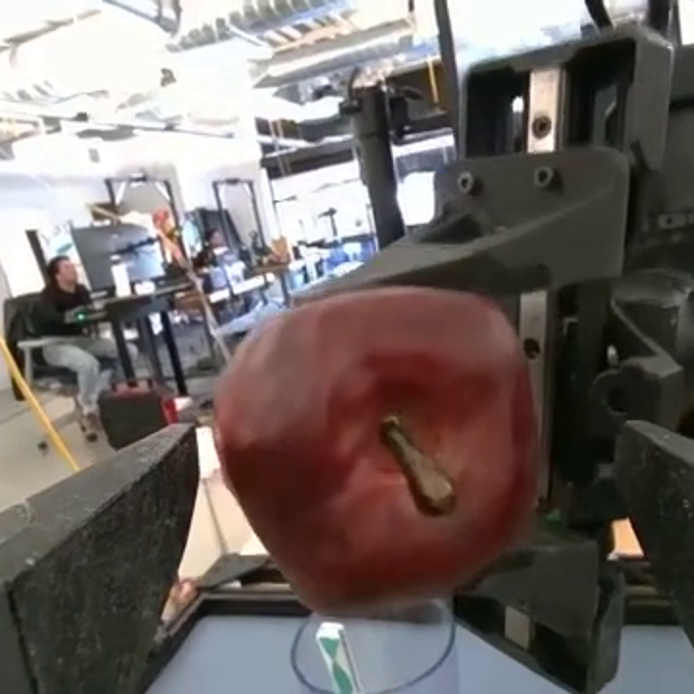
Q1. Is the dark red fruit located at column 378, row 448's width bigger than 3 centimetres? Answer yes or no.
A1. yes

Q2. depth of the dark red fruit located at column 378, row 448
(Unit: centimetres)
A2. About 10.0 centimetres.

